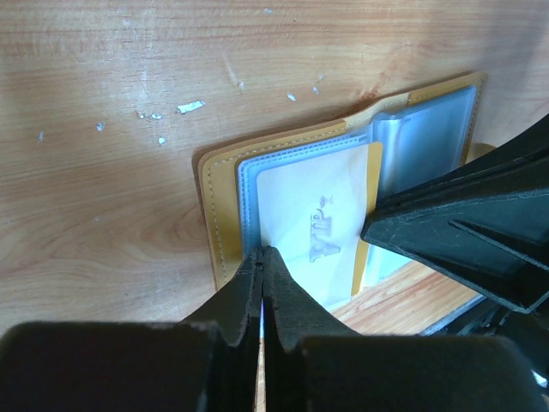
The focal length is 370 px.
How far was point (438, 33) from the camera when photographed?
162 millimetres

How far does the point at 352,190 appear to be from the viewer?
0.515 feet

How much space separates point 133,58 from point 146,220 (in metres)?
0.050

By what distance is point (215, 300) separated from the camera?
90 mm

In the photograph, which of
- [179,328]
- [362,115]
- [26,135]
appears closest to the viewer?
[179,328]

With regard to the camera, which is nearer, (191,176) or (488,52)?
(191,176)

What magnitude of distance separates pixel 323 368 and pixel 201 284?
0.123 meters

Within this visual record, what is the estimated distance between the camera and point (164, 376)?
1.17 inches

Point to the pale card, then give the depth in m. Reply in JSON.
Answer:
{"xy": [315, 210], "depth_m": 0.152}

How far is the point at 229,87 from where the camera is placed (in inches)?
4.61

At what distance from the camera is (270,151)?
5.26 inches

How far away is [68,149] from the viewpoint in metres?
0.098

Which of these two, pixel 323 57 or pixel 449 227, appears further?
pixel 449 227

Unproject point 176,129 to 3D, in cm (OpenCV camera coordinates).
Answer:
(-3.0, -2.3, 11.3)

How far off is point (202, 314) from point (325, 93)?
0.096 meters

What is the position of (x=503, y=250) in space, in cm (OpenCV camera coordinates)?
(9.7, 1.9, 15.8)

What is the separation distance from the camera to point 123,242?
0.392 feet

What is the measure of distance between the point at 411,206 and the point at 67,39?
0.134m
